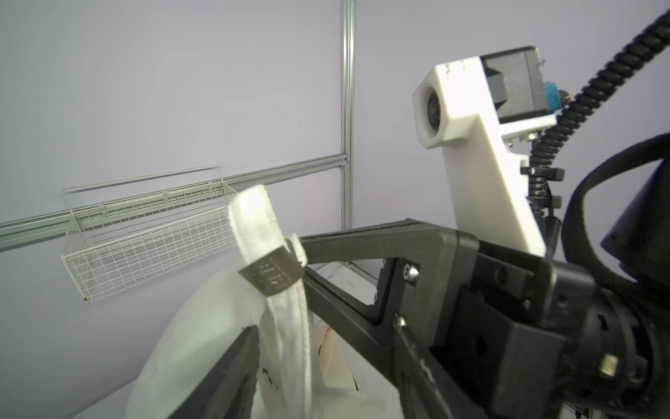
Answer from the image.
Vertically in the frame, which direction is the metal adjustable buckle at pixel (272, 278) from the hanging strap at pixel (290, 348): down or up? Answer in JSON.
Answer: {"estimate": "up"}
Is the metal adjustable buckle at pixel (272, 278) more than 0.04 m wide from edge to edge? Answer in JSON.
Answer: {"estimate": false}
